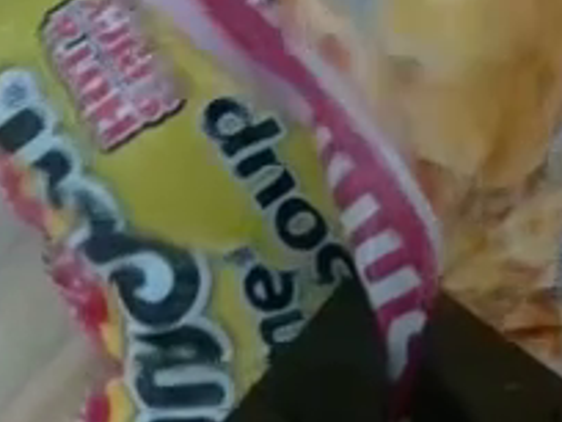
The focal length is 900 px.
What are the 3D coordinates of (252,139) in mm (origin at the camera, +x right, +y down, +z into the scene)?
(-3, -8, 104)

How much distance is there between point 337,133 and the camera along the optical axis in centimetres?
9.7

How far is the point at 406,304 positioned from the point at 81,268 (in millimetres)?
40

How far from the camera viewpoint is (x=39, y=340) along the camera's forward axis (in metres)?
0.155

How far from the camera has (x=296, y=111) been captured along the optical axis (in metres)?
0.102

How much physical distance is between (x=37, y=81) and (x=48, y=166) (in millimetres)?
11

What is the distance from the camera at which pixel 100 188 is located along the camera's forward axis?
0.353ft

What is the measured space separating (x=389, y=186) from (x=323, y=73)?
0.015 meters

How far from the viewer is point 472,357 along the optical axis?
0.269 ft

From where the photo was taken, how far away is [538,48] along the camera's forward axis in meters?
0.104

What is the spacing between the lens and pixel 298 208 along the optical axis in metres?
0.103

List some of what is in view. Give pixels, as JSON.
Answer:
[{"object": "soup packet", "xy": [334, 183]}]

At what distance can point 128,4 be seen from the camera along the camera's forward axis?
0.109m

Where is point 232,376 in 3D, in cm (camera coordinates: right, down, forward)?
(-0.5, 1.9, 10.5)

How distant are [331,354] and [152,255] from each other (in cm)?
3.2
